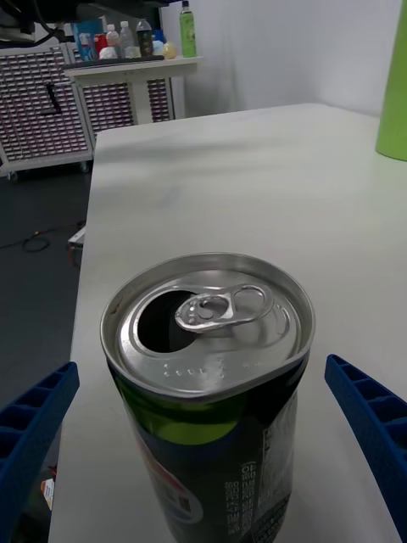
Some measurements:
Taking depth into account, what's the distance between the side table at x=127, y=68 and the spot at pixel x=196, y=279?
154.4 centimetres
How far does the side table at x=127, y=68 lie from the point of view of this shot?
135.7 centimetres
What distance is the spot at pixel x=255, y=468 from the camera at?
8.2 centimetres
